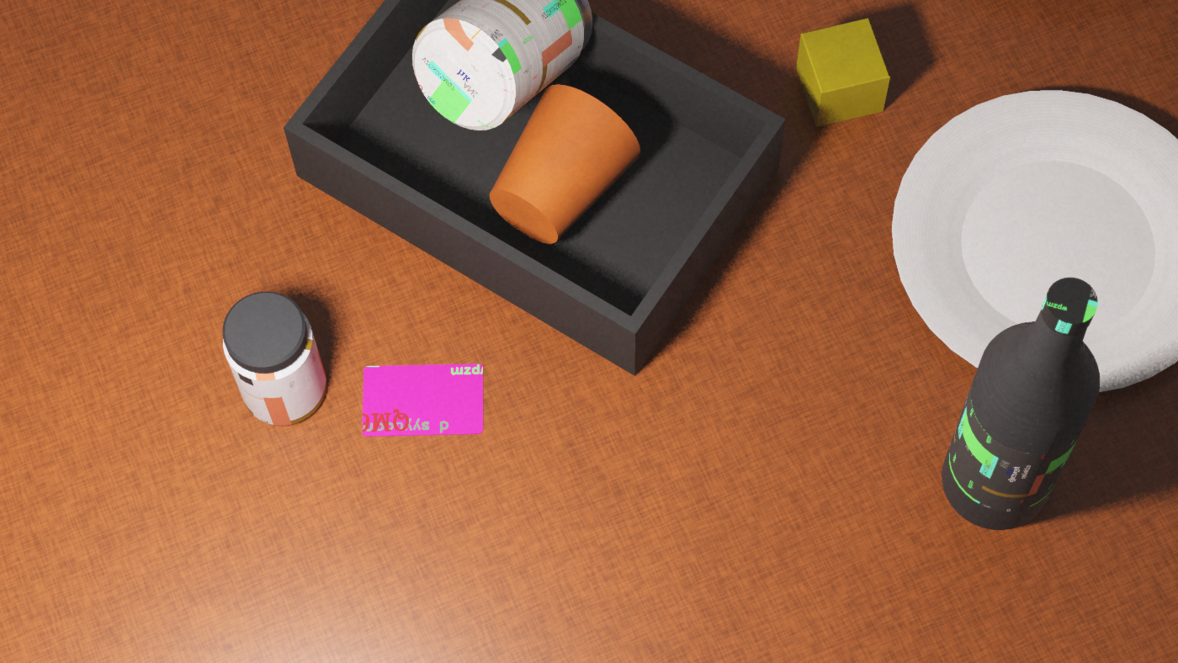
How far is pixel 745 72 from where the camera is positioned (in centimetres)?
175.2

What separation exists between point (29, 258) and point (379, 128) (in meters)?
0.275

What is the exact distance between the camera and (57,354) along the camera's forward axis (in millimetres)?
1665

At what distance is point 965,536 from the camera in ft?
5.248

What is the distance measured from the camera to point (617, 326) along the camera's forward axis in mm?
1591

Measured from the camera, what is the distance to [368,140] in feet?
5.673

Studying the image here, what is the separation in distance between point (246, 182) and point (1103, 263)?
635mm

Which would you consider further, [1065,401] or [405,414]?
[405,414]

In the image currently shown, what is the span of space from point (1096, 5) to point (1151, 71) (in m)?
0.069

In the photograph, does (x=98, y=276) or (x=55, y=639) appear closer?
(x=55, y=639)

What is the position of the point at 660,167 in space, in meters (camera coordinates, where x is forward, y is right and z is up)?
(1.716, 0.054, 0.122)

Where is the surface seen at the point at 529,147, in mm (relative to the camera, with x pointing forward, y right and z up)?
(1643, -42, 131)

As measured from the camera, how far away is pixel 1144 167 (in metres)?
1.702

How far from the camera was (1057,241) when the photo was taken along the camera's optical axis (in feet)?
5.531

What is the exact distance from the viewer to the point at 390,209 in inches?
65.47

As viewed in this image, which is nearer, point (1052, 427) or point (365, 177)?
point (1052, 427)

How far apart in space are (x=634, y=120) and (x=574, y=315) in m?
0.190
